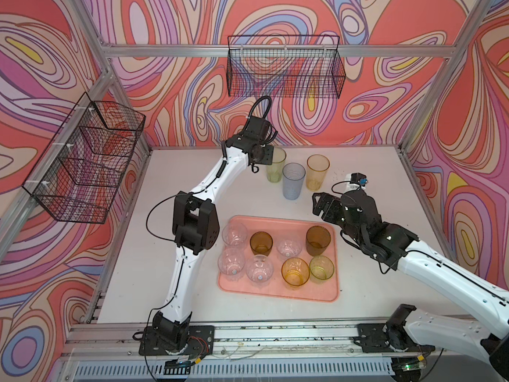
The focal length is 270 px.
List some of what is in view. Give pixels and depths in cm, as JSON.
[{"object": "brown short cup", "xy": [261, 241], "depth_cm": 87.2}, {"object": "tall orange cup", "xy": [317, 165], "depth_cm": 98.9}]
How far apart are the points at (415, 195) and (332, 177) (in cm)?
32.9
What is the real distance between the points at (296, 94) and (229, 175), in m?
0.570
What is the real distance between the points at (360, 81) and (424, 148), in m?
0.399
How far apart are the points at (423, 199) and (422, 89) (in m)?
0.440
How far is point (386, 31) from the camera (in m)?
0.895
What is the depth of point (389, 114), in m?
1.152
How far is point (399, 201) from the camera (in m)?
1.056
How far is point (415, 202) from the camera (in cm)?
105.7
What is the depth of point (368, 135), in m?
1.237
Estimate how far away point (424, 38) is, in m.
0.908
